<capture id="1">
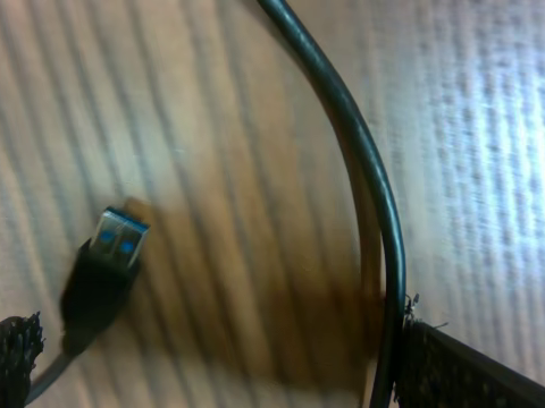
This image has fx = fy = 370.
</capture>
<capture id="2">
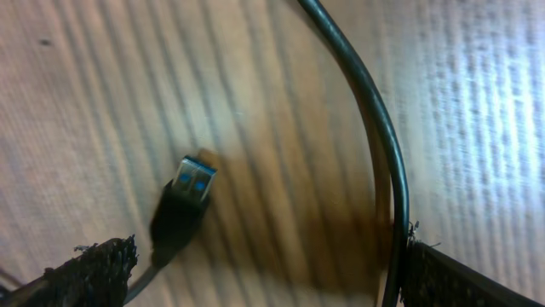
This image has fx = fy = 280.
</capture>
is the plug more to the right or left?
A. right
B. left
B.
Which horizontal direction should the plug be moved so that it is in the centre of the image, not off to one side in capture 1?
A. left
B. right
B.
